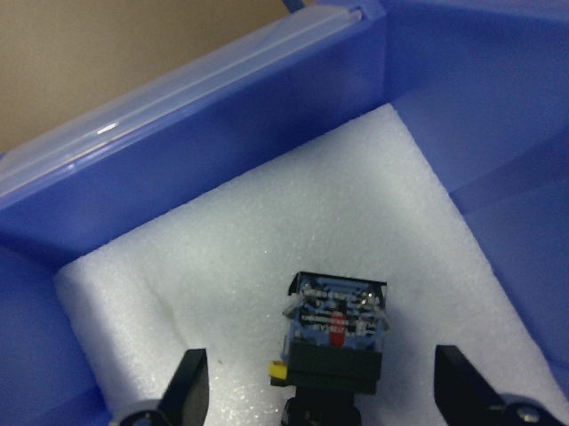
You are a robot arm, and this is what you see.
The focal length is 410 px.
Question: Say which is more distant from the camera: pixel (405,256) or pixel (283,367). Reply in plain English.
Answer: Of the pair pixel (405,256) and pixel (283,367), the one farther out is pixel (405,256).

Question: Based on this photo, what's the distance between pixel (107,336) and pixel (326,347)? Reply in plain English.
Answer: The vector from pixel (107,336) to pixel (326,347) has a length of 9.7 cm.

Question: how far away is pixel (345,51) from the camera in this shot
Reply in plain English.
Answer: In camera coordinates, pixel (345,51) has a depth of 16.4 cm.

